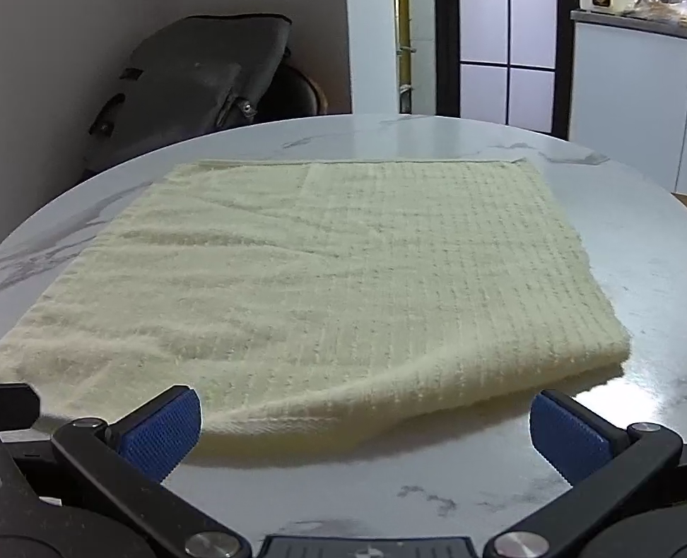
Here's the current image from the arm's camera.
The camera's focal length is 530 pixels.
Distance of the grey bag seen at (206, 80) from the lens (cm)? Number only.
87.4
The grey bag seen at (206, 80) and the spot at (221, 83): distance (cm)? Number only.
3.0
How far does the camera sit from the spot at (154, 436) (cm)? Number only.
10.6
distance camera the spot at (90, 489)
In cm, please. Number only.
7.2
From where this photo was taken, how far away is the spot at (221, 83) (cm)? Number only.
87.1
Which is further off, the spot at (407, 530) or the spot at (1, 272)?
spot at (1, 272)
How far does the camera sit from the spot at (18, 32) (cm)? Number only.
76.6
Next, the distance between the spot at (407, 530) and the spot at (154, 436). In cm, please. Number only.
9.8
